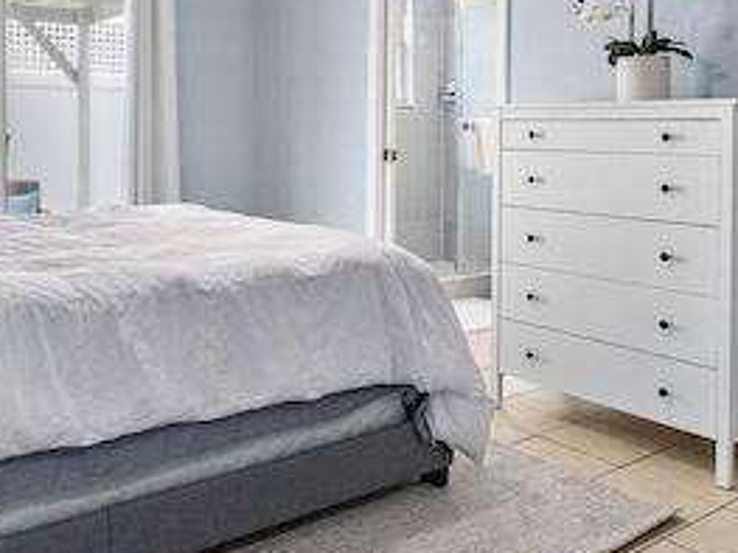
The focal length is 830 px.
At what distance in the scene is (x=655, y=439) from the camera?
10.6 ft

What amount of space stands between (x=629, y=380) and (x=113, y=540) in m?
1.85

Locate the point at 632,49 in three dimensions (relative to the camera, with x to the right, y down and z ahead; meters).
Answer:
(0.93, -0.83, 3.07)

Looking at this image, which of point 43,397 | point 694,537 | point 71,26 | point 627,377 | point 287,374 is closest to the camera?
point 43,397

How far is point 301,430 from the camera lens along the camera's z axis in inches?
86.9

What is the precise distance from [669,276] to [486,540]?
1.08 m

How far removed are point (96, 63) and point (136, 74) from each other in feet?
1.10

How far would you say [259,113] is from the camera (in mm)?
5321

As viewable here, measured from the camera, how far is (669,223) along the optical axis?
2.84 m

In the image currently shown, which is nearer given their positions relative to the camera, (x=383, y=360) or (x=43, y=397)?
(x=43, y=397)

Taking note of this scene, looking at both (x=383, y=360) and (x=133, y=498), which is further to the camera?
(x=383, y=360)

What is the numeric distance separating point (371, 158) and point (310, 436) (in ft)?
8.65

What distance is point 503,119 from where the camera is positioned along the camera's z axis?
3.29m

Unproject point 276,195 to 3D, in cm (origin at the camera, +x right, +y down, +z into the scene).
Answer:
(-62, -54, 532)

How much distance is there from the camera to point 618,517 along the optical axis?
8.34ft

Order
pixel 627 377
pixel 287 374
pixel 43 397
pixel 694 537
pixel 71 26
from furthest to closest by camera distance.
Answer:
pixel 71 26, pixel 627 377, pixel 694 537, pixel 287 374, pixel 43 397

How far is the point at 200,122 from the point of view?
5035 mm

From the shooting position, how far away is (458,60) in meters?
5.79

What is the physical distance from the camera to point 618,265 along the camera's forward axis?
9.81 ft

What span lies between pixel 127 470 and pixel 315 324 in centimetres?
60

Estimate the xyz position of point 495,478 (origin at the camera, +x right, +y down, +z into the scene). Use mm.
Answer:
(362, 599, 2749)

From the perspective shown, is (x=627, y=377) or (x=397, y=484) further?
(x=627, y=377)

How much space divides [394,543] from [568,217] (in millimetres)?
1375
